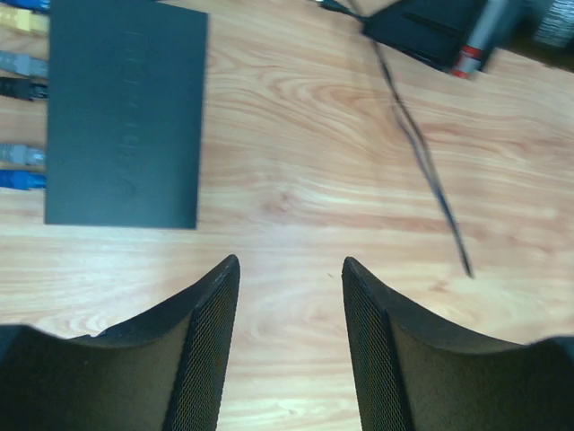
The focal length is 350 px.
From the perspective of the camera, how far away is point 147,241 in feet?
0.90

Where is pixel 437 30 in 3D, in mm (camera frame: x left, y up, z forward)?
(-102, 133, 244)

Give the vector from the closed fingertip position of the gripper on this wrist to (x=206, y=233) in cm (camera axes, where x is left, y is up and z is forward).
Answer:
(7.0, 0.7, 13.9)

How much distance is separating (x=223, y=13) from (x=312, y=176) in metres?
0.15

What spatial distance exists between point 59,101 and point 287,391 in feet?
0.97

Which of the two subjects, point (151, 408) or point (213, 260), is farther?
point (213, 260)

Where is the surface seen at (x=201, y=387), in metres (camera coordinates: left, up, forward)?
(0.023, -0.043, 0.089)

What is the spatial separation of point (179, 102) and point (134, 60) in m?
0.04

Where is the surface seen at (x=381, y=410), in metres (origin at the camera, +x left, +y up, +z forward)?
(-0.022, -0.047, 0.085)

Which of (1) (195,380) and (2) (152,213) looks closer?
(1) (195,380)

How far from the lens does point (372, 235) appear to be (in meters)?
0.34

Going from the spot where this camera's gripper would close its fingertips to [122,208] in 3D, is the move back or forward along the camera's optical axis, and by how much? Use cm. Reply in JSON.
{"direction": "forward", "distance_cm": 9.4}

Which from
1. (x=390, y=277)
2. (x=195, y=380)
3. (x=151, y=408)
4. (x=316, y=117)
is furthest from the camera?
(x=390, y=277)

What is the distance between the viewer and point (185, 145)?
0.25m

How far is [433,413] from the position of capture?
60 mm

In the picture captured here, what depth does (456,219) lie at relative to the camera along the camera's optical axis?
1.209 feet

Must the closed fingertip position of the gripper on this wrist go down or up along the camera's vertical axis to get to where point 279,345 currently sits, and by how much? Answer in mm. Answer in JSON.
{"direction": "down", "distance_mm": 95}

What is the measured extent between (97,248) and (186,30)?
0.17m

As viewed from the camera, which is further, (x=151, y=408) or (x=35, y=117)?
(x=35, y=117)

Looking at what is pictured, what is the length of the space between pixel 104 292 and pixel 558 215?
492 millimetres

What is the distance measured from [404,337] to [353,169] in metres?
0.27

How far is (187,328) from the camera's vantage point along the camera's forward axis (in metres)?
0.08

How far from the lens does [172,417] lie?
71 millimetres

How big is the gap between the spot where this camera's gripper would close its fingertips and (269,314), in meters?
0.18

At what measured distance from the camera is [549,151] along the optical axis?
15.91 inches

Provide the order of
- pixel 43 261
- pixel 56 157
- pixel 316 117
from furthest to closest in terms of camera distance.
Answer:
pixel 316 117, pixel 43 261, pixel 56 157

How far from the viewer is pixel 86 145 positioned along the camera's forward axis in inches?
9.15
